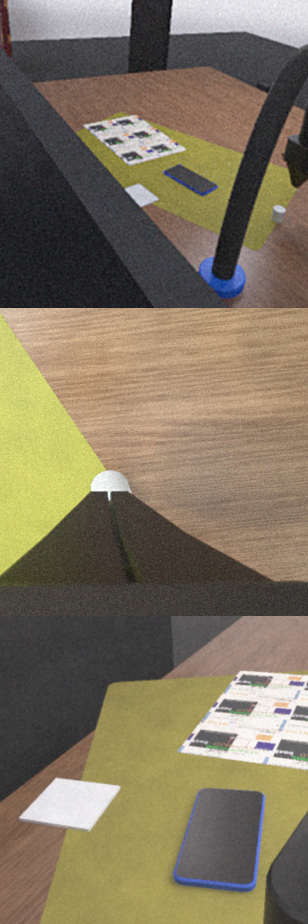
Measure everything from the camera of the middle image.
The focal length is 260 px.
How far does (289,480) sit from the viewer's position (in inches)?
9.22

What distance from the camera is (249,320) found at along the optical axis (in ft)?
0.551

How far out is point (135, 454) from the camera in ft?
0.616

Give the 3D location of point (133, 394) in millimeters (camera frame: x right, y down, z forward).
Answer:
(-15, -43, 168)

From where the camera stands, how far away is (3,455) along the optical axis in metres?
0.160

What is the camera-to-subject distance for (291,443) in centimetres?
21.8

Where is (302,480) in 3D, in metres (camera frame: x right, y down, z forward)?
(0.107, 0.014, 0.237)

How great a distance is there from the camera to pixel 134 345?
0.155m

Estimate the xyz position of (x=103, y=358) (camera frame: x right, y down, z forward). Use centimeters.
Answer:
(-3.1, -6.1, 15.2)

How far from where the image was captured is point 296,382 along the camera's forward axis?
7.69 inches

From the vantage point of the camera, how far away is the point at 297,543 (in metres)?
0.272

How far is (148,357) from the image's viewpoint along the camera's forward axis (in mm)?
160
